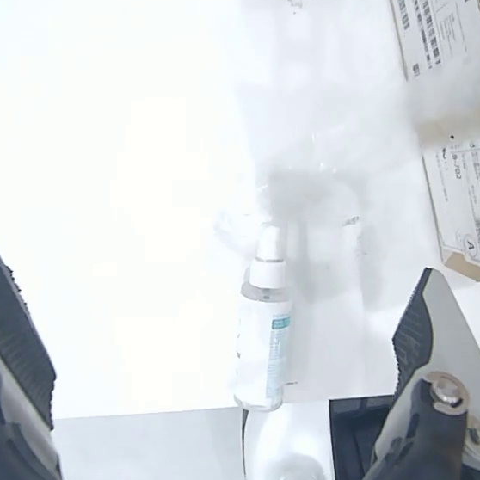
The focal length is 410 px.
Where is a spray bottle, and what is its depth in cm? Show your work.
Position in the image: (266, 332)
Opposite edges: (256, 410), (272, 223)
Span in pixels = sqrt((272 - 256)^2 + (410 - 223)^2) = 188 px
Actual span ≈ 14.0 cm
Depth = focal length * actual span / span in pixels = 410 * 14.0 / 188 = 30.5 cm
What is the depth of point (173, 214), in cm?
31.9
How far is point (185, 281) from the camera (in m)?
0.330
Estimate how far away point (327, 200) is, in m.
0.311
